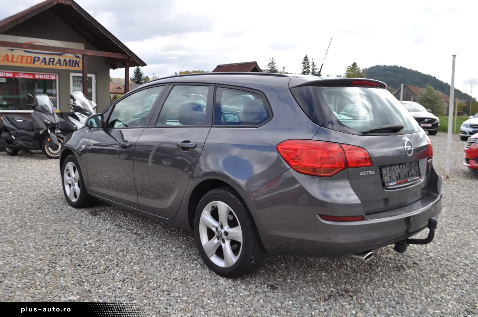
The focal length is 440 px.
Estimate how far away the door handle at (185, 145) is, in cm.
337.3
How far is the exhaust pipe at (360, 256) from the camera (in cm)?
285.0
